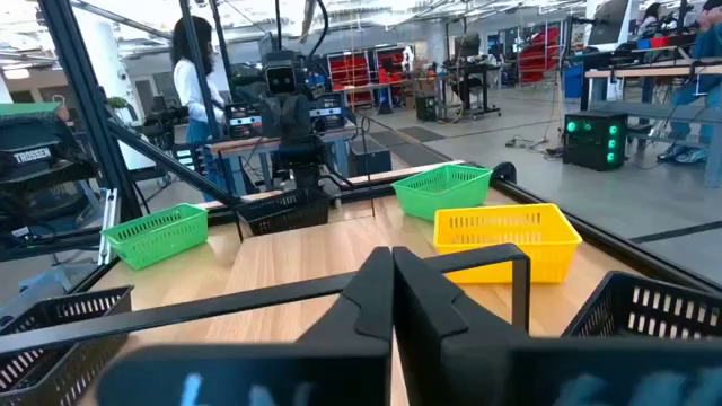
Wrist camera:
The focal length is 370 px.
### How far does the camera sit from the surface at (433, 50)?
approx. 4243 mm

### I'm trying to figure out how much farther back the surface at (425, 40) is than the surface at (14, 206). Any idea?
approx. 3452 mm

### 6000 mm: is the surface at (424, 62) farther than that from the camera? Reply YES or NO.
NO

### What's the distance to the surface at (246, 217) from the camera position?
approx. 723 mm

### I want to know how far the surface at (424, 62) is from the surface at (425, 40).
approx. 248 mm

